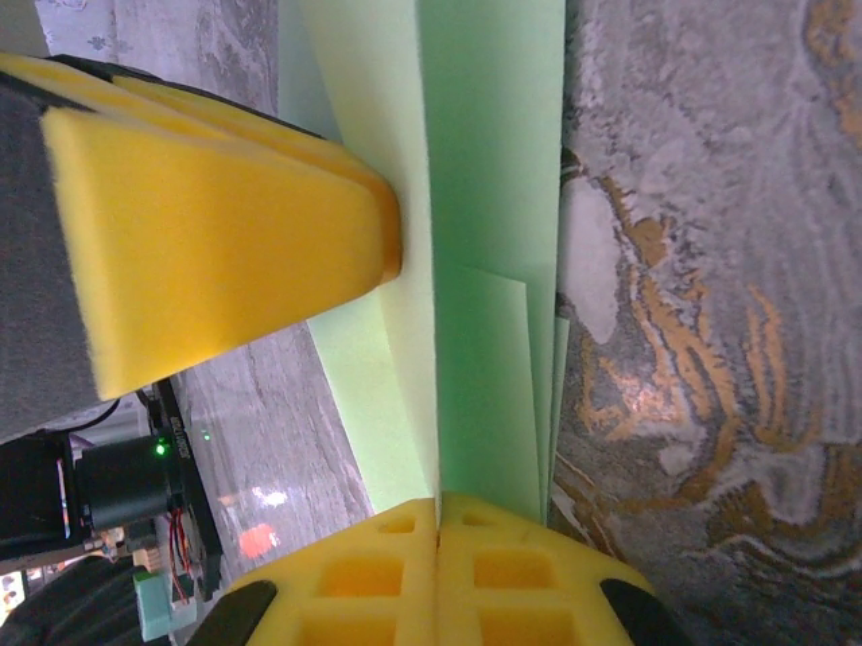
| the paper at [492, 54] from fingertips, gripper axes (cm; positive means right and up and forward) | (0.8, 7.5, 1.5) |
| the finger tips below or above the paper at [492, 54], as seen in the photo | below |
